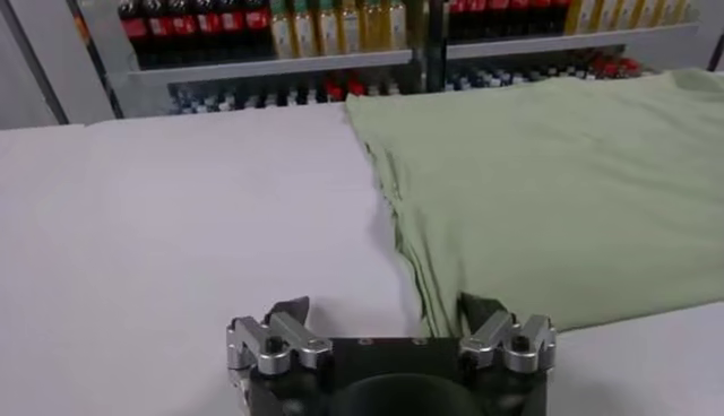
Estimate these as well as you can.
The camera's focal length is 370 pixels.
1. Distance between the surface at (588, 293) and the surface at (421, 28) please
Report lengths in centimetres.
104.7 cm
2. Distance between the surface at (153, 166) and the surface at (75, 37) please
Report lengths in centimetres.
170.8 cm
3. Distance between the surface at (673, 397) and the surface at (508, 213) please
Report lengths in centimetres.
16.1 cm
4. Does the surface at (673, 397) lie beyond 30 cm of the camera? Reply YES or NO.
NO
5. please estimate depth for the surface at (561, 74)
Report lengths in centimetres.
137.3 cm
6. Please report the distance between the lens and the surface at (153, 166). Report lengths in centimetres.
41.5 cm
